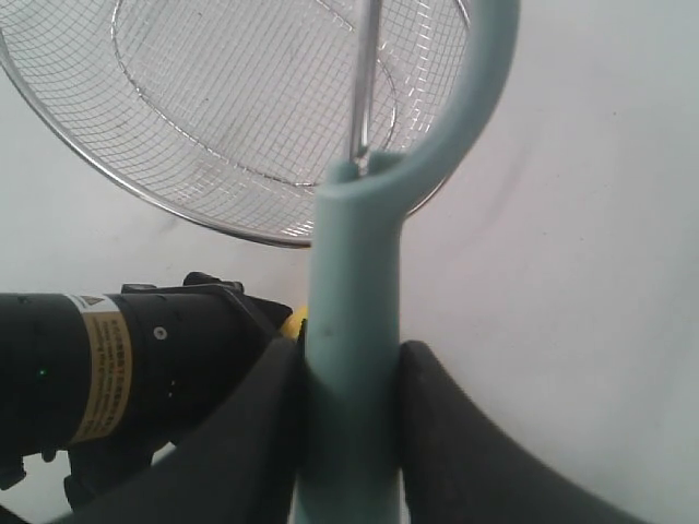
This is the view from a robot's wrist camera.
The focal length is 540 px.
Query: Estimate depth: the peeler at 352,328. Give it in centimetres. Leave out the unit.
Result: 10.2
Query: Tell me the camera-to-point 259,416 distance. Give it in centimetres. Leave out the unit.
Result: 8.0
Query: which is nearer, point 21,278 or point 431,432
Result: point 431,432
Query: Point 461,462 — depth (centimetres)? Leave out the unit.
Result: 7.0
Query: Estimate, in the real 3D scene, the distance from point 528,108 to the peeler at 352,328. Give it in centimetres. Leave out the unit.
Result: 29.4
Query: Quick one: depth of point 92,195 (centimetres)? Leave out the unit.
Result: 37.6
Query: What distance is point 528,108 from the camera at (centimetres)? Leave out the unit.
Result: 35.2
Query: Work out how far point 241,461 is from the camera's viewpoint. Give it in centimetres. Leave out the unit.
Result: 7.0
